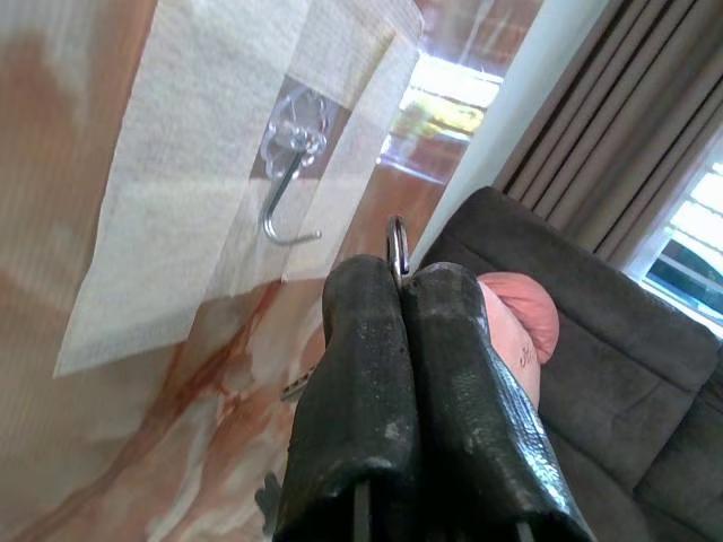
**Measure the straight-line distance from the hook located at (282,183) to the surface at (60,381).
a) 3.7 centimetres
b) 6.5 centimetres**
b

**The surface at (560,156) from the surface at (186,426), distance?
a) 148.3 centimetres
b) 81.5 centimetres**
a

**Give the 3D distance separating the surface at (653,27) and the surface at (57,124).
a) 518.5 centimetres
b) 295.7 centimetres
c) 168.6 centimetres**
c

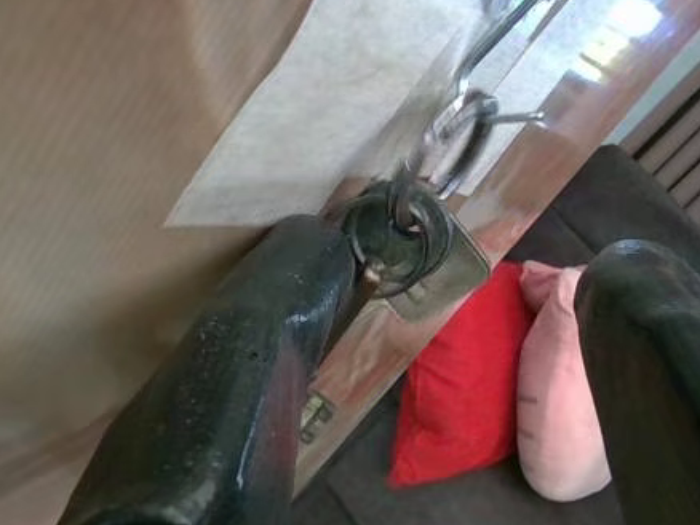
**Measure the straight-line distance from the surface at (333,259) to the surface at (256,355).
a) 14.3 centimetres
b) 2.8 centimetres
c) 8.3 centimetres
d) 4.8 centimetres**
b

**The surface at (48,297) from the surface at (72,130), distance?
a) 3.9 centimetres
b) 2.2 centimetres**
b

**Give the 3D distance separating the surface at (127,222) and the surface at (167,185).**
0.6 centimetres

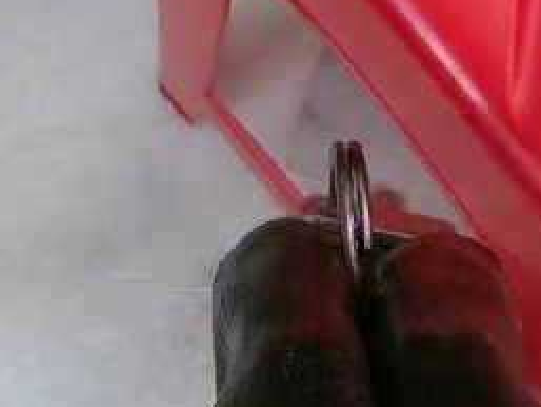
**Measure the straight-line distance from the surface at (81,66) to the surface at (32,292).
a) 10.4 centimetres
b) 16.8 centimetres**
b

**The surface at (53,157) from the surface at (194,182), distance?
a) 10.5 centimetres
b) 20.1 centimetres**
a

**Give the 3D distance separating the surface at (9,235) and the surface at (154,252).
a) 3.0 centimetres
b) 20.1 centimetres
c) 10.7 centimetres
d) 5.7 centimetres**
c

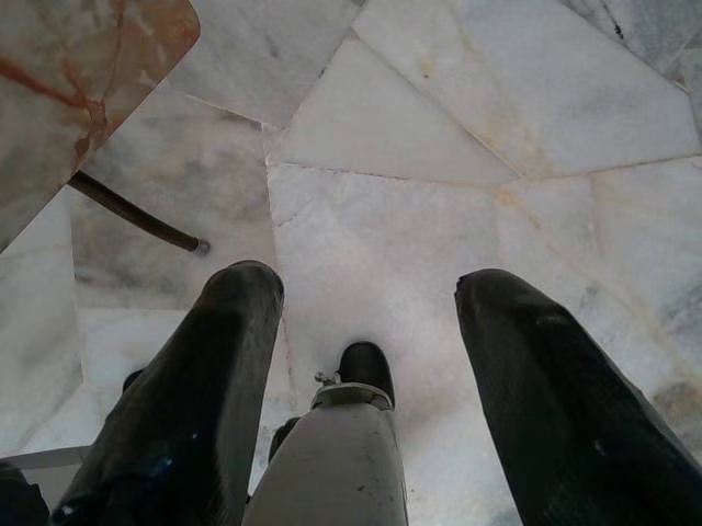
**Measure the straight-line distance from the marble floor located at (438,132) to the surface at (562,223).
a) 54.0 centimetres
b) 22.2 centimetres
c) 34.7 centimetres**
b

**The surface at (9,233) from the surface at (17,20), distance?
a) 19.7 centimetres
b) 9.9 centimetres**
a

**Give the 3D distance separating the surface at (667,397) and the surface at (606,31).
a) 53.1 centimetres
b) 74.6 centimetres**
a

